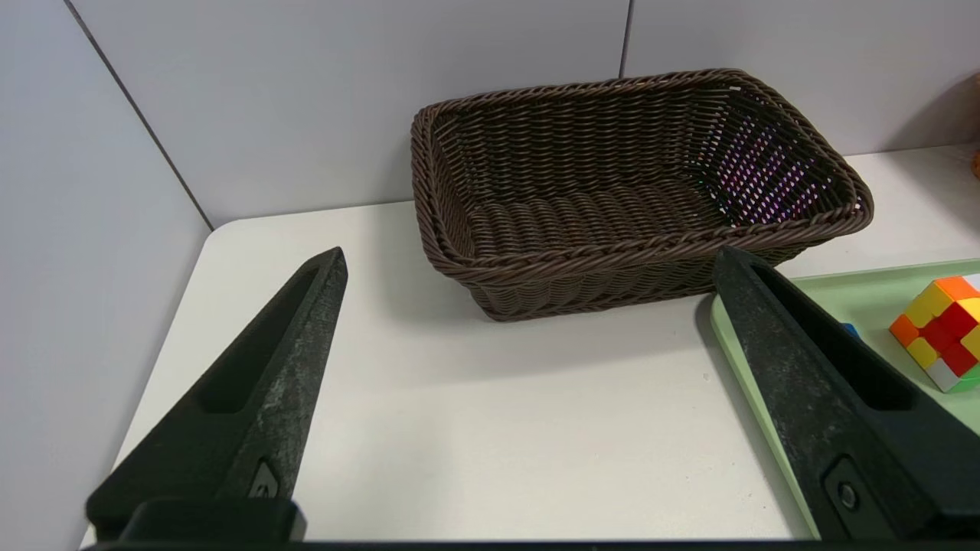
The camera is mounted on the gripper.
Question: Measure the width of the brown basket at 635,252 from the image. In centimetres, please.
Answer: It's about 19.1 centimetres across.

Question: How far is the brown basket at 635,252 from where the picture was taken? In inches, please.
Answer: It's roughly 11.6 inches from the lens.

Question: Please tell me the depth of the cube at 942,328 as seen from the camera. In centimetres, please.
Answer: The camera is 31.9 centimetres from the cube at 942,328.

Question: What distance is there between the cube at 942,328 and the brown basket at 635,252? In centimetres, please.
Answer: It's about 21.6 centimetres.

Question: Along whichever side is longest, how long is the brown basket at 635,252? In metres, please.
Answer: Approximately 0.297 metres.

